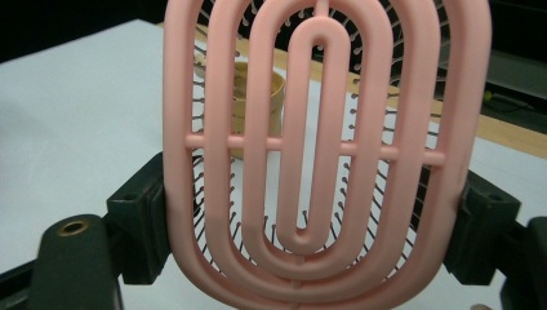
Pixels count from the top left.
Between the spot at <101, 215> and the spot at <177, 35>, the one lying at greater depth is the spot at <101, 215>.
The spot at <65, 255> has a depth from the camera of 5.3 centimetres.
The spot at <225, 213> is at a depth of 7.3 centimetres.
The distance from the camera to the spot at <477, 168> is 29.9 centimetres.
